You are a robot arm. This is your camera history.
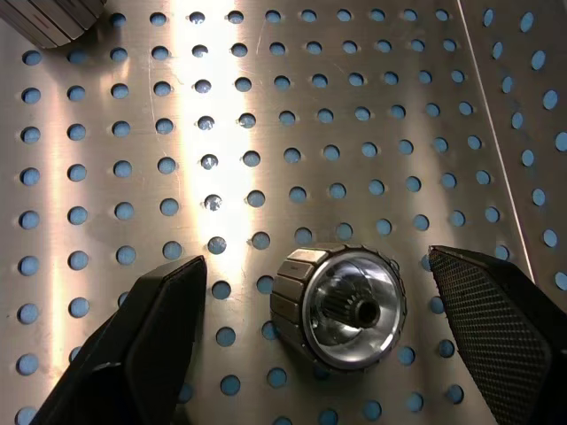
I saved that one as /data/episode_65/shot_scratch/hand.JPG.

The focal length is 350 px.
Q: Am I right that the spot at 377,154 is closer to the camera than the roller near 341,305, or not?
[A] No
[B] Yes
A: A
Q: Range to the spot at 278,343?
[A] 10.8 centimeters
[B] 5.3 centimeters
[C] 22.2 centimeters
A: A
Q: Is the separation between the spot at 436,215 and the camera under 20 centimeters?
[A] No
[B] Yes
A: B
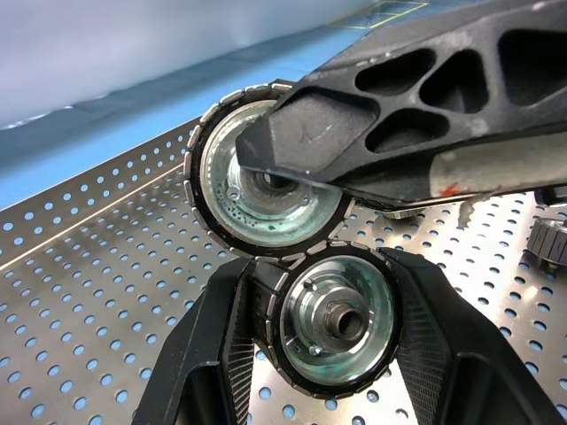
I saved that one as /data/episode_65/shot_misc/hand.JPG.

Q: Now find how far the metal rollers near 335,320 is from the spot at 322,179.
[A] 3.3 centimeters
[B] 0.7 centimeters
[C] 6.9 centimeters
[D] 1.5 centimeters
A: A
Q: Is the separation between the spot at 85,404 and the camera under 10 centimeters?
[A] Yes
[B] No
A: B
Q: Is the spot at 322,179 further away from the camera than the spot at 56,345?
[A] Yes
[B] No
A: B
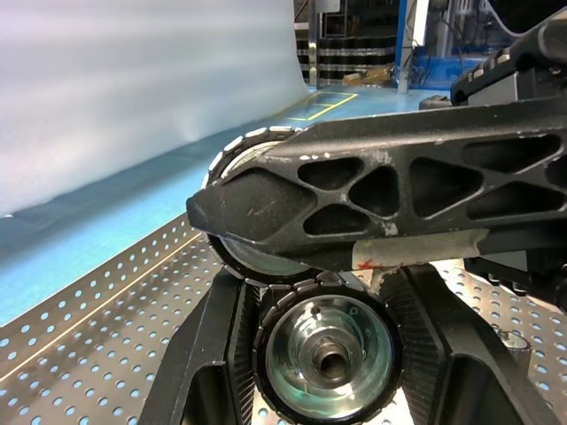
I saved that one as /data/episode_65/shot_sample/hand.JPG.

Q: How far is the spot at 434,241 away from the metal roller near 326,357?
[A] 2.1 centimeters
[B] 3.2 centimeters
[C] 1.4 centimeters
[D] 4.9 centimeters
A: B
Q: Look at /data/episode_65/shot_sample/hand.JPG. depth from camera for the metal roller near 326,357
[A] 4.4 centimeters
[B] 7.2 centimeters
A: B
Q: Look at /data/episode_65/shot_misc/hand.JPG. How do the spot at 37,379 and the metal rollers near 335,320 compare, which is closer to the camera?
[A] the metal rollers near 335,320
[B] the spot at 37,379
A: A
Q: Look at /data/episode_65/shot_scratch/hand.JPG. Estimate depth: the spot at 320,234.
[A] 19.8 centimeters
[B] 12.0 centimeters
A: B
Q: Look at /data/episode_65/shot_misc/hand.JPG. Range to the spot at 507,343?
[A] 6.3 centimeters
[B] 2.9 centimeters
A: A
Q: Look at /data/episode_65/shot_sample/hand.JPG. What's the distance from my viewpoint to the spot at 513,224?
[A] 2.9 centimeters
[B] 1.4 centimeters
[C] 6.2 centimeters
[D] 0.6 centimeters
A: C
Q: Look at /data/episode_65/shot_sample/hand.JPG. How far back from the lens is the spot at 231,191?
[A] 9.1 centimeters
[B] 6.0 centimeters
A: B
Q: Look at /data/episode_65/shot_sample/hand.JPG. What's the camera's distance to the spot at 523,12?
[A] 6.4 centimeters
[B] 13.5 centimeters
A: B
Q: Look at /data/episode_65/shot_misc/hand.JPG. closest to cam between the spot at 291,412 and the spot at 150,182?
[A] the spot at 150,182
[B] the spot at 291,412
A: B
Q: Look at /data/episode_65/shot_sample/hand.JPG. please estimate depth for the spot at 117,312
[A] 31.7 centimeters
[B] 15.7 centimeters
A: A
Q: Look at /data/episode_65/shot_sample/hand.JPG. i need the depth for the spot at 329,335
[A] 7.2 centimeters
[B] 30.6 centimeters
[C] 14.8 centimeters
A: A
